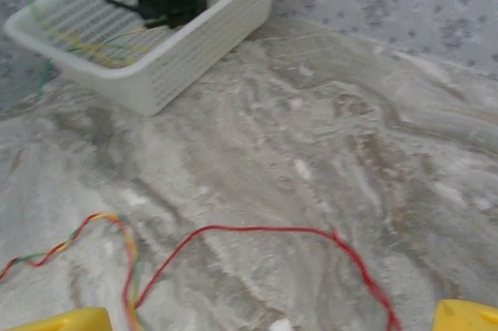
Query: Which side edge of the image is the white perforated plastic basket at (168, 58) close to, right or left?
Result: left
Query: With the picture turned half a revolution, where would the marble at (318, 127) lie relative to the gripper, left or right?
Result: left
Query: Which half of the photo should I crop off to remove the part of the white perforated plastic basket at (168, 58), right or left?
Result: left
